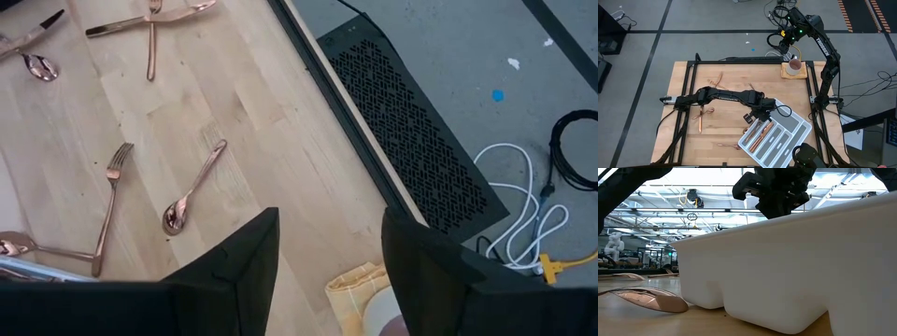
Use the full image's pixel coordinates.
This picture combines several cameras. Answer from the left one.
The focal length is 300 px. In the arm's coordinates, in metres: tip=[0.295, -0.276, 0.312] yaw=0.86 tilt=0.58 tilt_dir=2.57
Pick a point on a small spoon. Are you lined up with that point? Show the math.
Small spoon: at (191, 191)
Going straight down, the gripper lands at: (329, 233)
Offset right in the picture ≈ -0.200 m
Offset up in the picture ≈ 0.060 m
Picture right, in the arm's axes = (cos(yaw), sin(yaw)) = (cos(0.86), sin(0.86)) = (0.652, 0.758)
Picture up, in the arm's axes = (-sin(yaw), cos(yaw)) = (-0.758, 0.652)
Move = offset right · picture right + offset up · picture up = -0.200 · (0.652, 0.758) + 0.060 · (-0.758, 0.652) = (-0.176, -0.112) m
Goal = tip + move = (0.295, -0.276) + (-0.176, -0.112) = (0.119, -0.388) m
Distance to move = √((-0.176)² + (-0.112)²) = 0.209 m
Lined up (within 0.02 m)? 0.209 ≥ 0.02, so no
